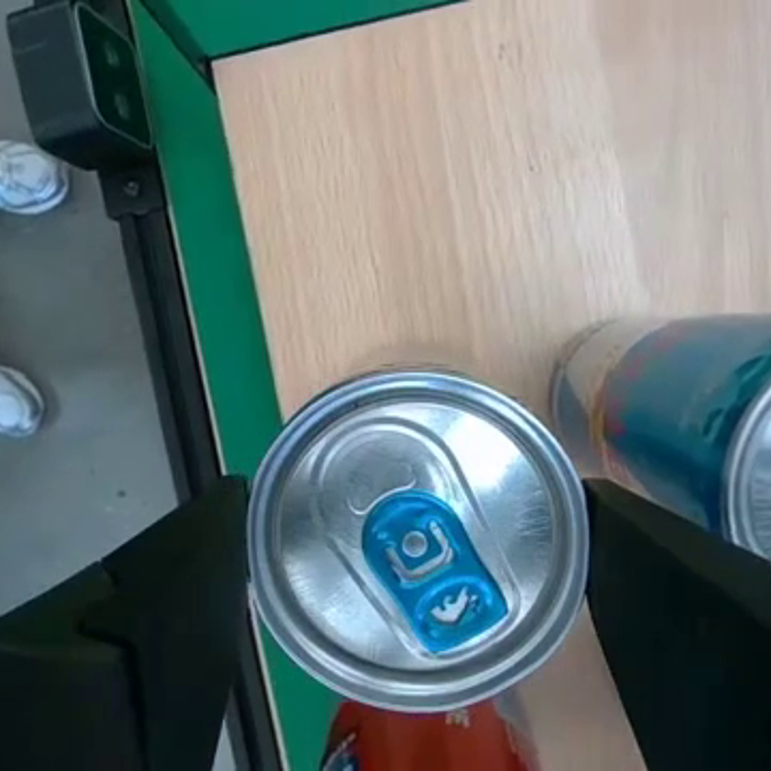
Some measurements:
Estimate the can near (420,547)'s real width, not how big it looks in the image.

About 1.7 inches

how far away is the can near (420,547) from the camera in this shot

About 3.5 inches

